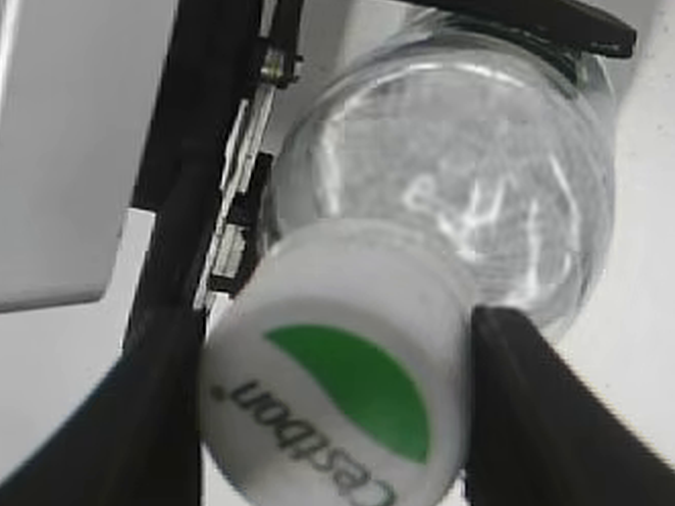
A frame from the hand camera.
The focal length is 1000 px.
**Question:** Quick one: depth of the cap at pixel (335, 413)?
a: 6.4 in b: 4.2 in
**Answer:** b

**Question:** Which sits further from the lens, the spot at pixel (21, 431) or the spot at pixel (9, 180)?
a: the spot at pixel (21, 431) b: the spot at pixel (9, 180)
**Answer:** a

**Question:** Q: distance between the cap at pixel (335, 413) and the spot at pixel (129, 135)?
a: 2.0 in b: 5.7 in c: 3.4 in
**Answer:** a

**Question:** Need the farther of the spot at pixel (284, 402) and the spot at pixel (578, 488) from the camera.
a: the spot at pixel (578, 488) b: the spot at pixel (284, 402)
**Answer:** b

